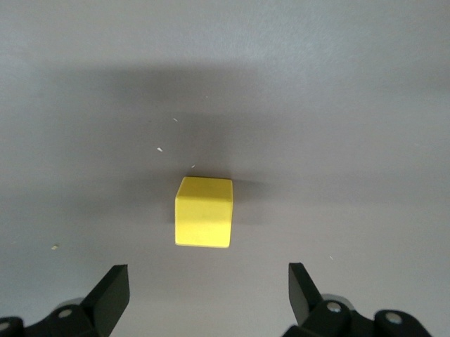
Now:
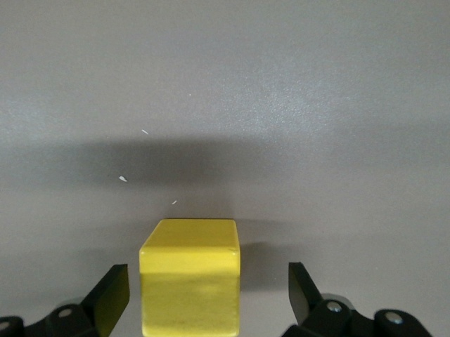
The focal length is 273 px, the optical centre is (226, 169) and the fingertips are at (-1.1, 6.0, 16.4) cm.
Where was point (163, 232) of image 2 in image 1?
[187, 186]
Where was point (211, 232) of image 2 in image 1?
[216, 187]
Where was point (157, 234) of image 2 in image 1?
[183, 187]
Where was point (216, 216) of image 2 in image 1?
[220, 176]
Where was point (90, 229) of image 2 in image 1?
[137, 180]
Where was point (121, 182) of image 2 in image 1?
[158, 151]
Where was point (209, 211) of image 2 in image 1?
[216, 172]
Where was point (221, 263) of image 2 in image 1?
[221, 207]
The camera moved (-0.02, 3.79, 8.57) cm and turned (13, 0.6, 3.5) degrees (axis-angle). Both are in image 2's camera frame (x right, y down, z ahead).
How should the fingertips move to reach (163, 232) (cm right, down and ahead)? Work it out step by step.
In image 1: (187, 186)
Lens distortion: small
Corrected for the turn = (187, 186) rotated by (-13, -0.6, -3.5) degrees = (185, 253)
Shift in x = 185 − 163 = 22 px
Pixels from centre = 185 − 226 = -41 px
Depth = (focal length × move right − pixels from centre × move ahead) ÷ shift = (273 × (-0.02) − (-41) × 8.57) ÷ 22 = (-5.46 − (-351.37)) ÷ 22 = 345.91 ÷ 22 = 15.7 cm
Right of the camera = (x − centre x) × depth ÷ focal length = (163 − 226) × 15.7 ÷ 273 = -3.6 cm
Down from the camera = (y − centre y) × depth ÷ focal length = (232 − 169) × 15.7 ÷ 273 = 3.6 cm
Offset = (right, down, depth) − fingertips = (-3.6, 3.6, 15.7) − (-1.1, 6.0, 16.4) = (-2.5, -2.4, -0.7) cm
Between the fingers? no
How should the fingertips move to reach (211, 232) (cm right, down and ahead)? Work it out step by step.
In image 1: (216, 187)
Lens distortion: small
Corrected for the turn = (216, 187) rotated by (-13, -0.6, -3.5) degrees = (216, 252)
Shift in y = 252 − 232 = 20 px
Pixels from centre = 252 − 169 = 83 px
Depth = (focal length × move down − pixels from centre × move ahead) ÷ shift = (273 × 3.79 − 83 × 8.57) ÷ 20 = (1034.67 − 711.31) ÷ 20 = 323.36 ÷ 20 = 16.2 cm
Right of the camera = (x − centre x) × depth ÷ focal length = (211 − 226) × 16.2 ÷ 273 = -0.9 cm
Down from the camera = (y − centre y) × depth ÷ focal length = (232 − 169) × 16.2 ÷ 273 = 3.7 cm
Offset = (right, down, depth) − fingertips = (-0.9, 3.7, 16.2) − (-1.1, 6.0, 16.4) = (0.2, -2.3, -0.2) cm
Between the fingers? no
